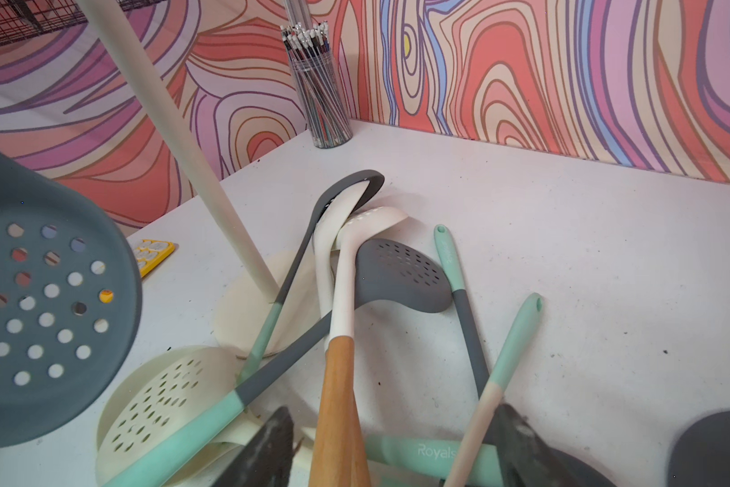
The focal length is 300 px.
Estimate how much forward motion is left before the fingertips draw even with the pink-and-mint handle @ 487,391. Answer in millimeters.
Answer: 95
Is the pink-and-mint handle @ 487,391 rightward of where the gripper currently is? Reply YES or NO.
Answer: YES
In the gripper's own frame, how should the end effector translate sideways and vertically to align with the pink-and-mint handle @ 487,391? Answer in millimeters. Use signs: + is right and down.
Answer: (70, 100)
